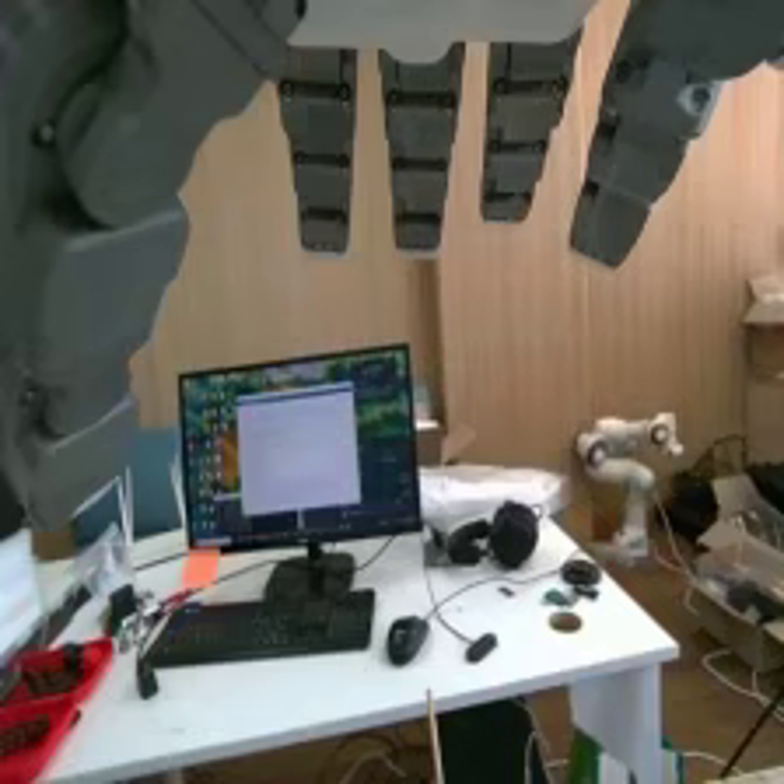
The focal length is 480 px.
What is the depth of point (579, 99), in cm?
263.1
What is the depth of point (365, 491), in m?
1.078
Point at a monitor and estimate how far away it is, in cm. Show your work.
Position in the image: (302, 446)
Edge pixels: (182, 471), (415, 445)
Size in pixels = sqrt((415 - 182)^2 + (471 - 445)^2) = 234 px
Real size ≈ 53.6 cm
Depth = focal length * real size / size in pixels = 480 * 53.6 / 234 = 109.9 cm
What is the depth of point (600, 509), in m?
2.802
